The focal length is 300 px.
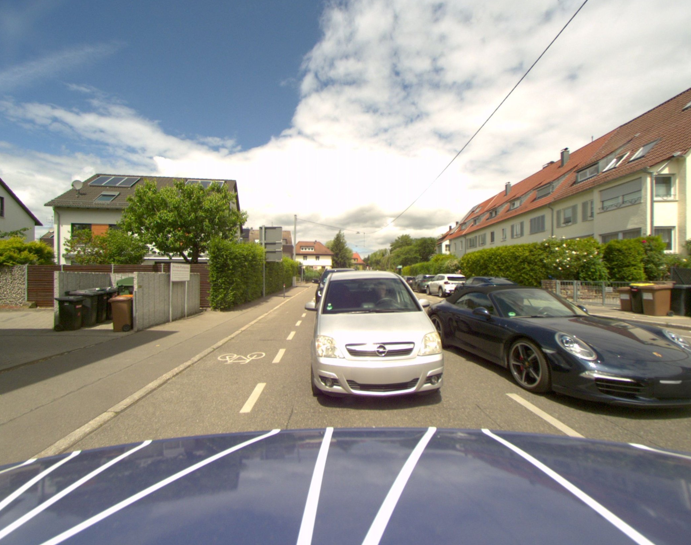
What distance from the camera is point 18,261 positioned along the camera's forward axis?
485 inches

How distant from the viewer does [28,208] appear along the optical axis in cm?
2583

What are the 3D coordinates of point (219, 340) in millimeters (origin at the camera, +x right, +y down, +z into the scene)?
(-3331, 1787, 7763)

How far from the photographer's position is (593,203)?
23.7 metres

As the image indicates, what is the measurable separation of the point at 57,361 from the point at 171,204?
7.70 metres

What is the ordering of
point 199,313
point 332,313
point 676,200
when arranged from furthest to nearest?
point 676,200 > point 199,313 > point 332,313

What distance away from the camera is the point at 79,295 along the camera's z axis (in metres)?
8.25

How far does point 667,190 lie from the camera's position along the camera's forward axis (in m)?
18.0

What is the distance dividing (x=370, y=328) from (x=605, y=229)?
23670 millimetres

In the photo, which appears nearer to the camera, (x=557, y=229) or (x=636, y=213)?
(x=636, y=213)

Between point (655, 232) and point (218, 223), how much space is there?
77.5ft

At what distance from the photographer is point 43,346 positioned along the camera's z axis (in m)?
6.66

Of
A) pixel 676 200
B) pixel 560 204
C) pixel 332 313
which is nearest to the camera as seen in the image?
pixel 332 313

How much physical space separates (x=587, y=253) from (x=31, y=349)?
73.0 ft

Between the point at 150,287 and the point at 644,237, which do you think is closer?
the point at 150,287

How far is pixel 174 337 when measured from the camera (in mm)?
7874

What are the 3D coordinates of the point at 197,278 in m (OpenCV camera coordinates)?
(-5.83, 0.26, 11.57)

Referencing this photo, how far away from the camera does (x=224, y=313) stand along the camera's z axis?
12357 millimetres

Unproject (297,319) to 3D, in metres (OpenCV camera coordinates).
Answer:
(-1.86, 1.79, 11.43)

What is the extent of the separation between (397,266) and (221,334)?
2232 inches

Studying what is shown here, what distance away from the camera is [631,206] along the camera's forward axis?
18.8m

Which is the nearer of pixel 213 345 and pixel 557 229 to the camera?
pixel 213 345

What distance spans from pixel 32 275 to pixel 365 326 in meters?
15.7
